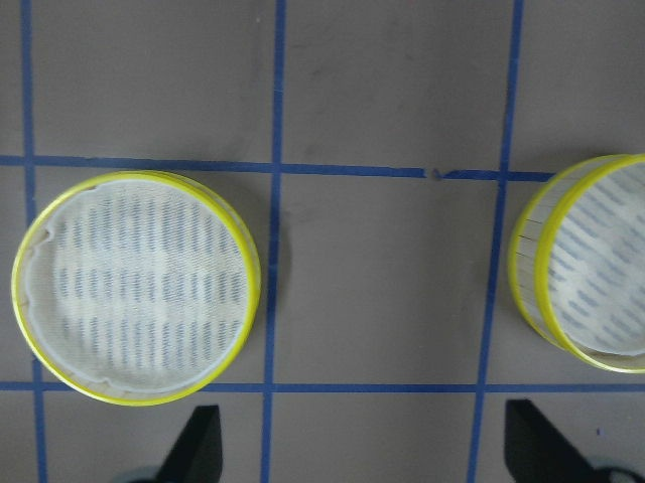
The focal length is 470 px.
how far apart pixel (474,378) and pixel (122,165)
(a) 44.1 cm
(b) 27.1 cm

a

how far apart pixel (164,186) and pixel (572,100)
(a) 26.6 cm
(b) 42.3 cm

b

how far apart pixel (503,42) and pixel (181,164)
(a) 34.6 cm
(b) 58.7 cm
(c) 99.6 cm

a

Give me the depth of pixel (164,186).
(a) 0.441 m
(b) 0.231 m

a

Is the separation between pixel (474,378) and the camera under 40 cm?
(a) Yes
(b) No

b

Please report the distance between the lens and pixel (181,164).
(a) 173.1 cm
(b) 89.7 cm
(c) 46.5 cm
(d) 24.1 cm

c

